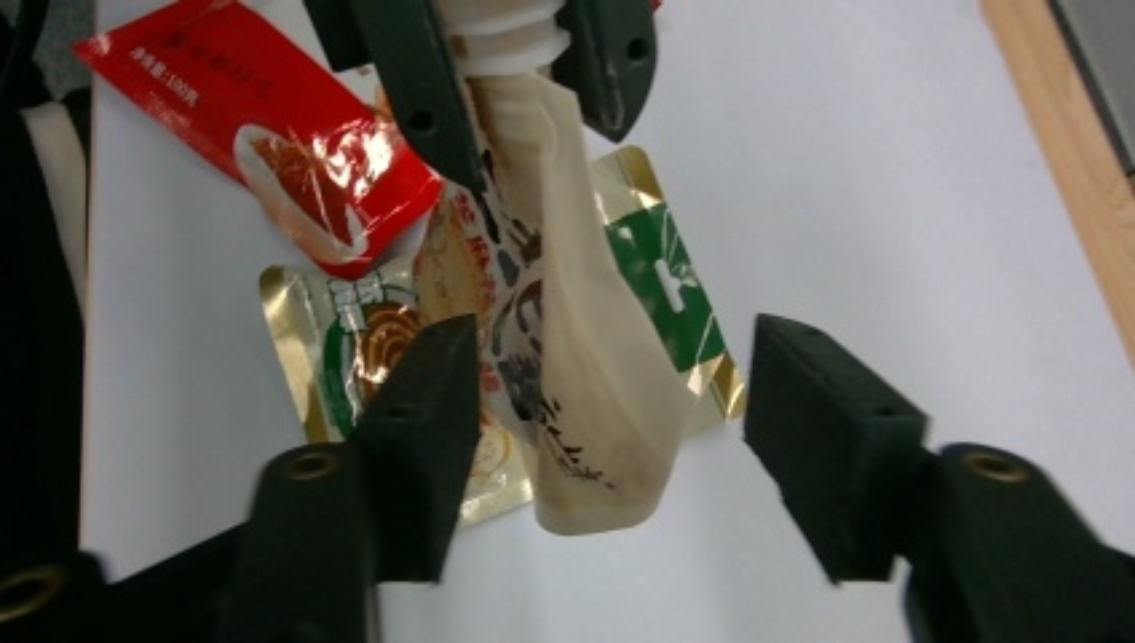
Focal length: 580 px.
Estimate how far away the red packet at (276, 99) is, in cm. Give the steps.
Real size ≈ 6.2 cm
Edge pixels: (218, 167), (311, 60)
Apparent size = √((311 − 218)² + (167 − 60)²) = 142 px
Depth = focal length × real size ÷ apparent size = 580 × 6.2 ÷ 142 = 25.3 cm
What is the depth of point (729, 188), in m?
0.298
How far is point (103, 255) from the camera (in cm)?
23.4
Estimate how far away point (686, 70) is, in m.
0.315
